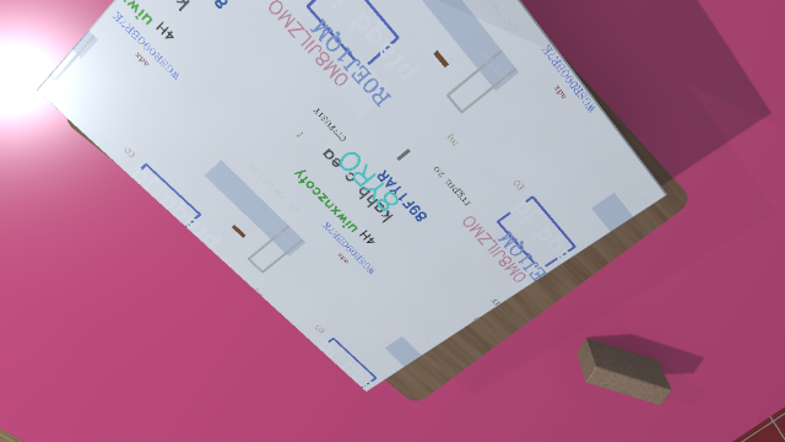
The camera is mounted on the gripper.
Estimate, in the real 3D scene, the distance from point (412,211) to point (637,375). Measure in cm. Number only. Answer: 20.4
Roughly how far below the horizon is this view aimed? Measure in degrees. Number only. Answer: 64
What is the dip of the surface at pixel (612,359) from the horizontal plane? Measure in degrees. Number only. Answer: 90
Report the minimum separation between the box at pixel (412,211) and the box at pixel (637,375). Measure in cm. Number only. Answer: 10.1
